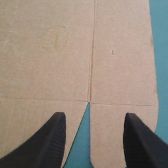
the box @ x=84, y=45 distance from viewpoint - 34.4 cm
camera depth of the spot at x=5, y=26 - 37.0 cm
the spot at x=159, y=3 farther than the spot at x=30, y=106 by - 5.1 cm
depth of the spot at x=4, y=100 - 31.8 cm
line length the box @ x=84, y=45 to the spot at x=5, y=26 - 14.7 cm
distance from camera to the spot at x=78, y=131 - 29.5 cm
distance camera to the spot at x=86, y=88 - 31.6 cm
